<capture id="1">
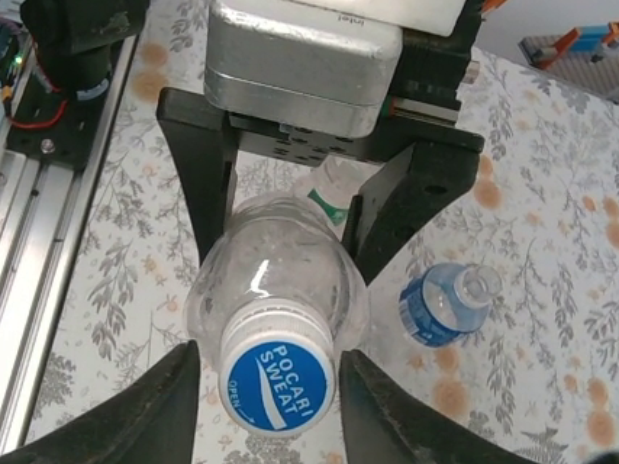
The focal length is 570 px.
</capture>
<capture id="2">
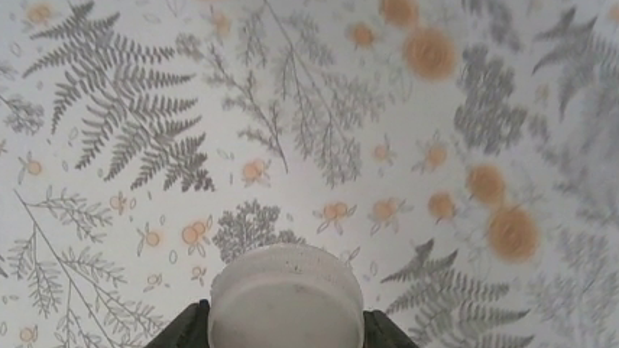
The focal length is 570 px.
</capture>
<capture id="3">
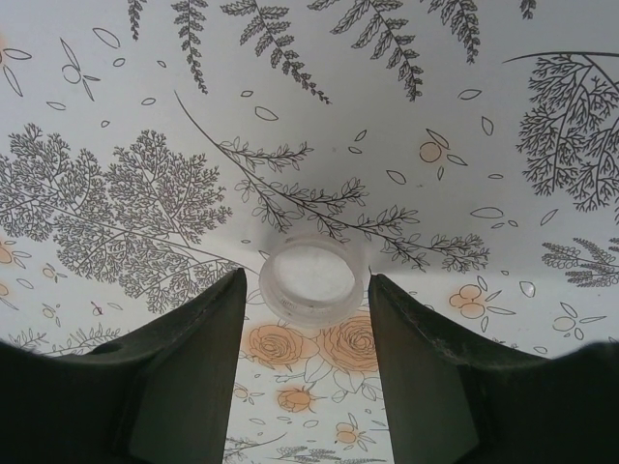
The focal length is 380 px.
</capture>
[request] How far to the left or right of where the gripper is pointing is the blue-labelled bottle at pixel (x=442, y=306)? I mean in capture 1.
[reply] Right by 13.6cm.
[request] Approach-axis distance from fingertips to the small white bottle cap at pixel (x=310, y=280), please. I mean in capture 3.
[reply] 0.8cm.
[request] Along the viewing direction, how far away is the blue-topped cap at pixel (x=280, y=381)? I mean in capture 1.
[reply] 14.1cm.
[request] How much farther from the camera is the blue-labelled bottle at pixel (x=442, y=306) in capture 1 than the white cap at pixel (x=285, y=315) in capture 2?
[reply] 31.9cm.
